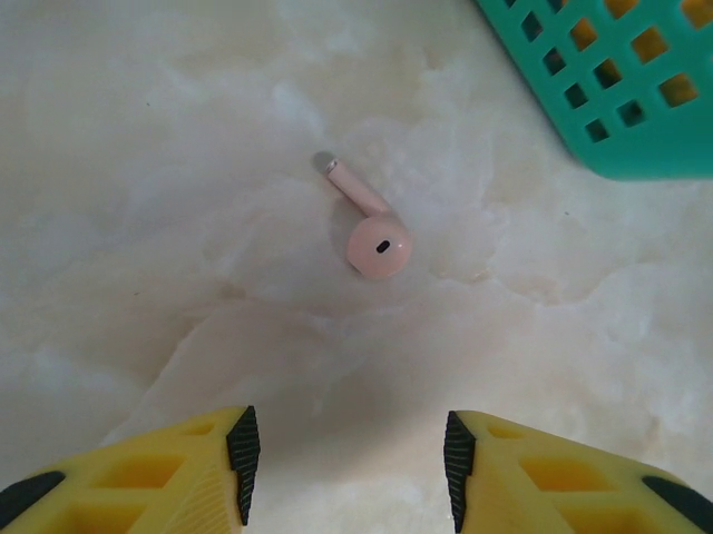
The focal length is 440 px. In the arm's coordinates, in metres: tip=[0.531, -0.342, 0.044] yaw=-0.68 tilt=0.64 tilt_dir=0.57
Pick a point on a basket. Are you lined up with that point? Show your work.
Basket: pixel (624, 124)
Spot straight below the gripper: (335, 414)
Offset right in the image: about 0.064 m
Offset up in the image: about 0.071 m
Image right, in the arm's axes = (cos(yaw), sin(yaw)) = (cos(-0.68), sin(-0.68)) = (0.778, -0.629)
Image up, in the arm's axes = (-sin(yaw), cos(yaw)) = (0.629, 0.778)
Move = offset right * image right + offset up * image up = 0.064 * (0.778, -0.629) + 0.071 * (0.629, 0.778) = (0.094, 0.015) m
Goal = tip + move = (0.531, -0.342) + (0.094, 0.015) = (0.625, -0.327) m
Length of the move = sqrt(0.094^2 + 0.015^2) = 0.095 m
Lined up (within 0.02 m)? 0.095 >= 0.02, so no
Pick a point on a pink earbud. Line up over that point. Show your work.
Pink earbud: pixel (373, 234)
Spot straight below the gripper: (335, 414)
Offset right in the image: about 0.009 m
Offset up in the image: about 0.047 m
Image right, in the arm's axes = (cos(yaw), sin(yaw)) = (cos(-0.68), sin(-0.68)) = (0.778, -0.629)
Image up, in the arm's axes = (-sin(yaw), cos(yaw)) = (0.629, 0.778)
Move = offset right * image right + offset up * image up = 0.009 * (0.778, -0.629) + 0.047 * (0.629, 0.778) = (0.037, 0.031) m
Goal = tip + move = (0.531, -0.342) + (0.037, 0.031) = (0.568, -0.311) m
Length of the move = sqrt(0.037^2 + 0.031^2) = 0.048 m
Already lined up (within 0.02 m)? 0.048 >= 0.02, so no
